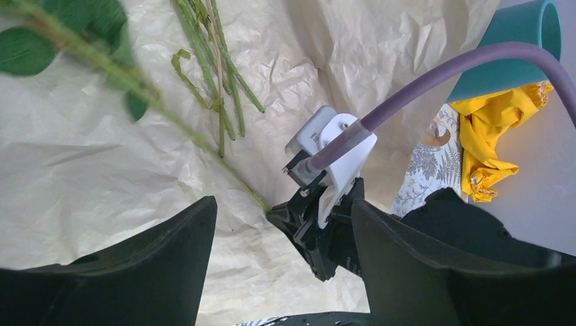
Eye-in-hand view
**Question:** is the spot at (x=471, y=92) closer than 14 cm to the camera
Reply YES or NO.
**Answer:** NO.

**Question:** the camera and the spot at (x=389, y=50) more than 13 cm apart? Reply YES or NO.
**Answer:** YES.

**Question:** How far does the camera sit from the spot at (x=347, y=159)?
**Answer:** Approximately 18.2 cm.

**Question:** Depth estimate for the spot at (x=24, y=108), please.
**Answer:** Approximately 20.5 cm.

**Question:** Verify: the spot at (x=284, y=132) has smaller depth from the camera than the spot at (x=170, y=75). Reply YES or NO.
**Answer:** NO.

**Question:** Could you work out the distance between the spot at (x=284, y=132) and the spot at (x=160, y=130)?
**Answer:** Approximately 14.0 cm.

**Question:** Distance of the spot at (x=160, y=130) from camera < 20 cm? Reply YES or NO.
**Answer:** NO.

